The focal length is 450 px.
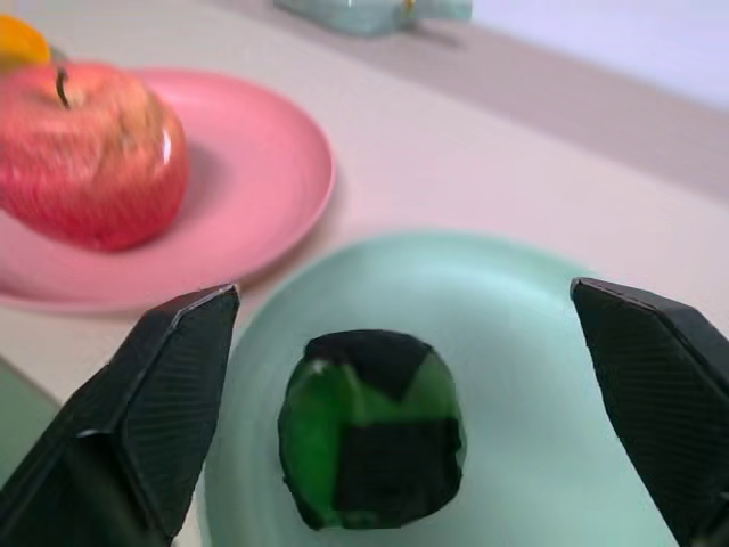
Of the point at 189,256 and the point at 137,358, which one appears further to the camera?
the point at 189,256

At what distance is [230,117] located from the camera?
285 mm

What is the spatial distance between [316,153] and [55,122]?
0.428 feet

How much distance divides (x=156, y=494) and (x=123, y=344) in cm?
2.2

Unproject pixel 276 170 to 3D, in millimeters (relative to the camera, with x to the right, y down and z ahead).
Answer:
(-47, -58, 256)

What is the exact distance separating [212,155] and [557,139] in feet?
0.856

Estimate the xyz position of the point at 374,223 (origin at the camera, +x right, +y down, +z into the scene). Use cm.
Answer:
(0.9, -2.6, 24.2)

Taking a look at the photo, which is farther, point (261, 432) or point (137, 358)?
point (261, 432)

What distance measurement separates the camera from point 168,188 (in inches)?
7.64

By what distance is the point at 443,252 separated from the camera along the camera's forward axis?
222mm

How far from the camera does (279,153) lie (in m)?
0.265

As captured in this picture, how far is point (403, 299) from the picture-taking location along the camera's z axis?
205mm

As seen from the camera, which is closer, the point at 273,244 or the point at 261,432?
the point at 261,432

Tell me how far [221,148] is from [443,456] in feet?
0.725

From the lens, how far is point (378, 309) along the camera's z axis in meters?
0.199

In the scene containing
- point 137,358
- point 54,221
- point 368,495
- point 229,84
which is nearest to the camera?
point 137,358

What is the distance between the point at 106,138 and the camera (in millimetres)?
171

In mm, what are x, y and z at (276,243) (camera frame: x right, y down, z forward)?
(-39, -14, 212)

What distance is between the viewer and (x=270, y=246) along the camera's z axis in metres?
0.210

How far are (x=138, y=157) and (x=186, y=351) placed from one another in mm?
137

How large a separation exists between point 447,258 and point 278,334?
9.4 cm

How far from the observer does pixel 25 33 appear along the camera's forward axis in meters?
0.308

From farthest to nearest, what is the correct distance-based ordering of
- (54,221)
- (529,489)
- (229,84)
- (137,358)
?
(229,84)
(54,221)
(529,489)
(137,358)
